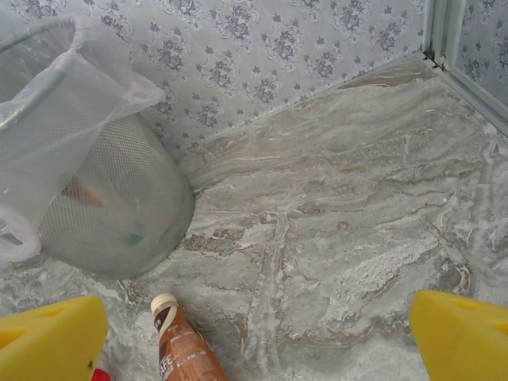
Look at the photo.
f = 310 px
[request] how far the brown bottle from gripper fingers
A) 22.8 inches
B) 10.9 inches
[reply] B)
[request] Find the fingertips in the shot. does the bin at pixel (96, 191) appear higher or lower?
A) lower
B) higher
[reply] B)
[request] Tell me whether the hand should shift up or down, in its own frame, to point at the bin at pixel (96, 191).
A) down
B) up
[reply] A)
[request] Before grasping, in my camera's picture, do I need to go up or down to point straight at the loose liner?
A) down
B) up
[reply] B)
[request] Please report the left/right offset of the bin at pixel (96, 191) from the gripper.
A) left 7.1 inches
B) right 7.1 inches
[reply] A)
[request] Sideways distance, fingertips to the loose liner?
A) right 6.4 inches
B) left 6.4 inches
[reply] B)
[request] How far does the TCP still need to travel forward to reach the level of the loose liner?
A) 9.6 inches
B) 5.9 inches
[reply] A)
